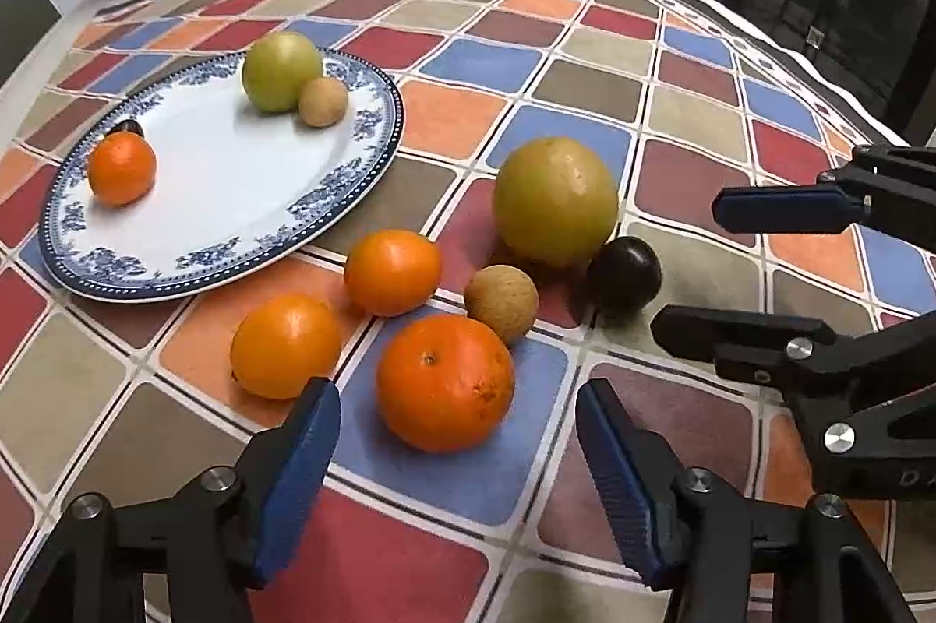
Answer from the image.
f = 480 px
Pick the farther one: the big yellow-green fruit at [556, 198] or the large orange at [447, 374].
the big yellow-green fruit
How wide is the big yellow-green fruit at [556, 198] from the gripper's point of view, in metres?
0.046 m
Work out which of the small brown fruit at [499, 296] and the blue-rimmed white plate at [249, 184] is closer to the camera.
the small brown fruit
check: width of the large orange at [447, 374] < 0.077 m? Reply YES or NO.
YES
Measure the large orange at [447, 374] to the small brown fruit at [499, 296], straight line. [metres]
0.040 m
